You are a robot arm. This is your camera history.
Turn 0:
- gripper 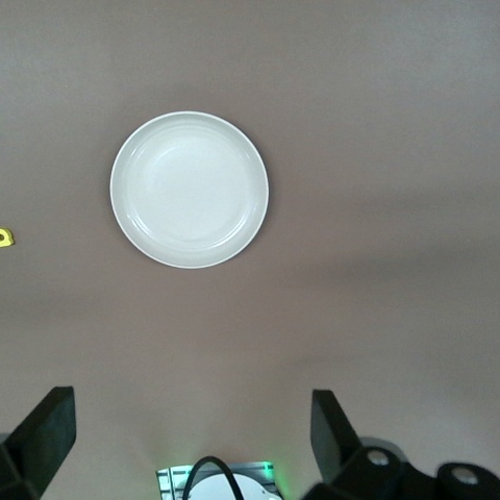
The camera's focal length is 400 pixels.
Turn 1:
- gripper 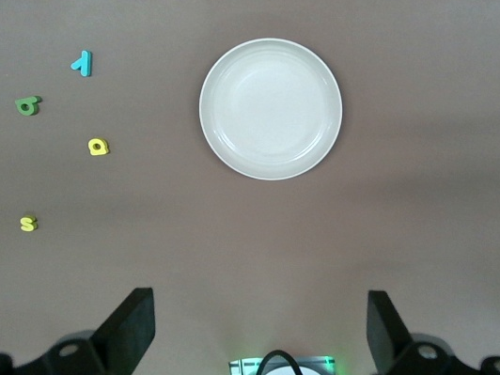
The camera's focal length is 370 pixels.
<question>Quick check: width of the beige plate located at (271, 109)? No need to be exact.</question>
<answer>Around 8 in across.</answer>
